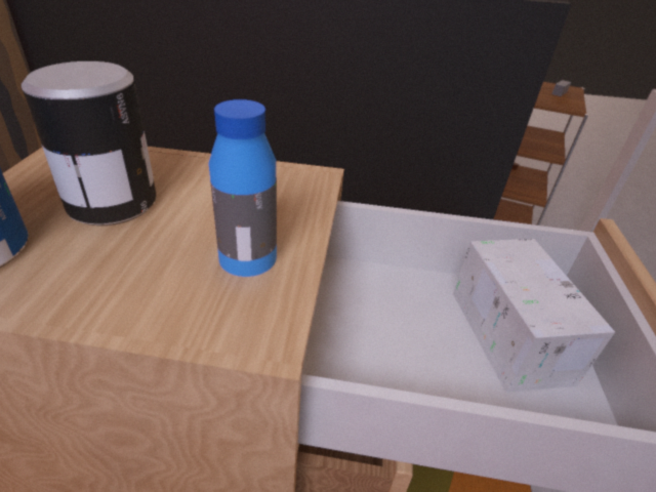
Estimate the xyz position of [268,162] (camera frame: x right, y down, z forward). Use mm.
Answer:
(-38, -52, 275)

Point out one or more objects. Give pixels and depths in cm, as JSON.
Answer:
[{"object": "can", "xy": [92, 139], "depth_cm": 30.5}, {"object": "box", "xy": [528, 316], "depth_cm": 34.5}, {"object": "bottle", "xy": [244, 190], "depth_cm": 27.3}]

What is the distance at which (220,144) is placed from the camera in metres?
0.27

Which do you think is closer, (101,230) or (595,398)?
(101,230)

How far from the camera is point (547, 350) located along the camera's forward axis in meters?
0.34

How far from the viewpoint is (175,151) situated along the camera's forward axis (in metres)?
0.46

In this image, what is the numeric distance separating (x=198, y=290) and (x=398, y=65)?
2.200 feet

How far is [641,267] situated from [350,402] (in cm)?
27.6

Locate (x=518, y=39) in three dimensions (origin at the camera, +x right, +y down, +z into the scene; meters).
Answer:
(0.325, -0.355, 0.774)

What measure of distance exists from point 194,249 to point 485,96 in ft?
2.29

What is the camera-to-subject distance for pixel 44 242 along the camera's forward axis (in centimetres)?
33.0

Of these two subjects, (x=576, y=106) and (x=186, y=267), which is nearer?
(x=186, y=267)

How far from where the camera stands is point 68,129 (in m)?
0.30

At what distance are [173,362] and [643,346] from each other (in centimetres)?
33.5

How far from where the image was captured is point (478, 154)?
2.974ft

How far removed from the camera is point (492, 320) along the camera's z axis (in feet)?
1.27

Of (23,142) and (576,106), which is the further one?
(576,106)

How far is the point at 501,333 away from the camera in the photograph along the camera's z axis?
0.37 metres
